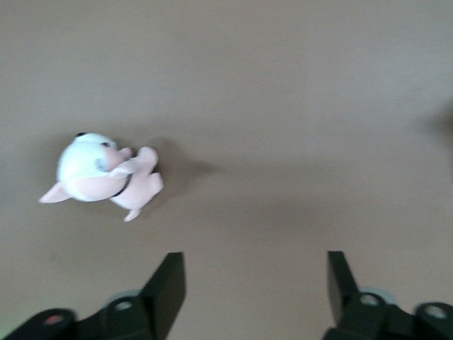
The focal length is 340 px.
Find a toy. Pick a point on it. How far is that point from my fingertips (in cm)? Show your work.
Where the fingertips would meet: at (255, 264), depth ≈ 16.4 cm
Toy: at (96, 172), depth ≈ 53.5 cm
Ahead = object depth - fingertip depth = 53.5 - 16.4 = 37.1 cm
Right of the fingertips ≈ -27.6 cm
Down from the fingertips ≈ -1.0 cm
Total distance = √(ahead² + right² + down²) = √(37.1² + (-27.6)² + (-1.0)²) = 46.3 cm
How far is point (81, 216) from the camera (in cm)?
74.1
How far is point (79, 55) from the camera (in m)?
0.711
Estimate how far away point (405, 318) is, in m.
0.110
